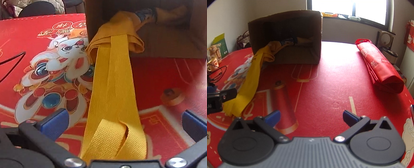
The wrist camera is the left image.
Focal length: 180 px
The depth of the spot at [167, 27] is 44 cm.
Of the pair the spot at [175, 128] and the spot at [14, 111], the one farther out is the spot at [14, 111].
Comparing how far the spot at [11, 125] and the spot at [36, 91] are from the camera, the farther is the spot at [36, 91].
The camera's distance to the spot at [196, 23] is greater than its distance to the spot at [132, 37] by 6 cm.
